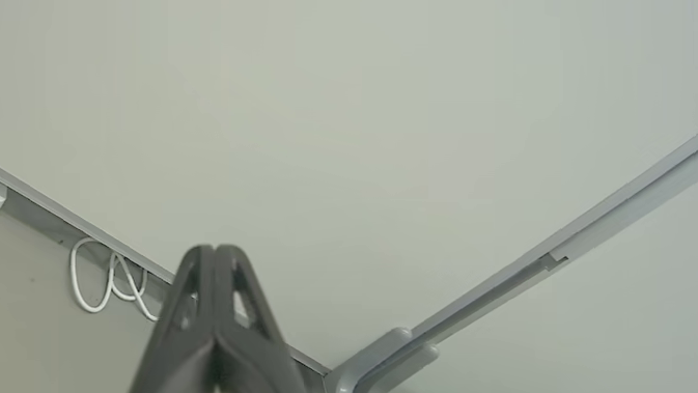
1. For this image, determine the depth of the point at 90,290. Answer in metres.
About 0.715 metres
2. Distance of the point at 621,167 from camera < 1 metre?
Yep
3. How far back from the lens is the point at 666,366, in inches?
About 42.8 inches
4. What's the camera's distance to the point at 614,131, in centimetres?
About 77.6 centimetres
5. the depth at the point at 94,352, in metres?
About 0.646 metres
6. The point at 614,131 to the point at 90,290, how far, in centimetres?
About 77.5 centimetres
